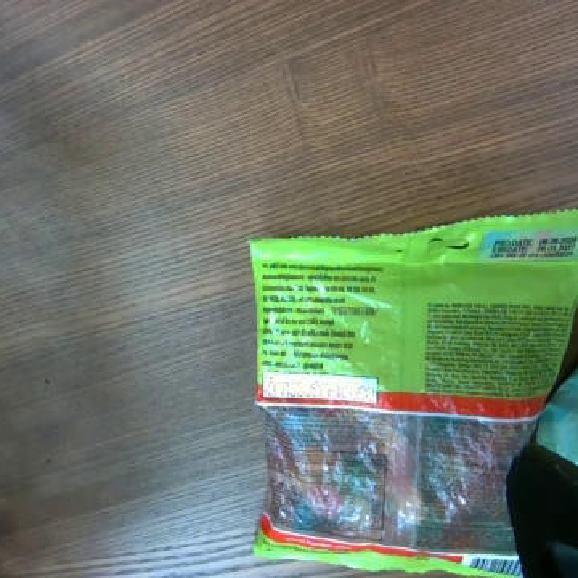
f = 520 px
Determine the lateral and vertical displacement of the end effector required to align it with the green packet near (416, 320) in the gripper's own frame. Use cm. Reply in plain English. The in-plane displacement from the gripper axis to the green packet near (416, 320) amounts to 7 cm right and 4 cm down.
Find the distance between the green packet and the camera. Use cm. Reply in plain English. From the lens, the green packet is about 22 cm away.
